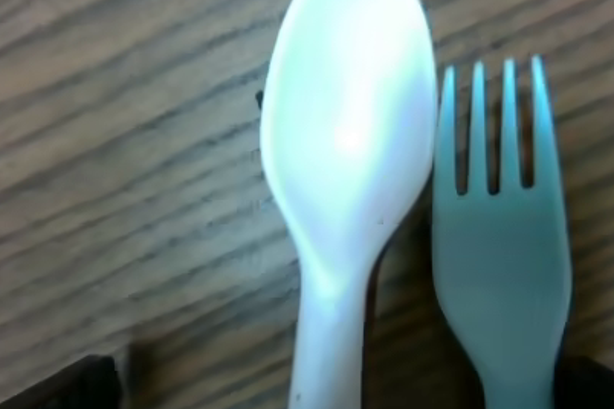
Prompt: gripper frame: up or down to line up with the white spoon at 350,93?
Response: Up.

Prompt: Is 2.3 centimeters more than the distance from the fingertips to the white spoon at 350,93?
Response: No.

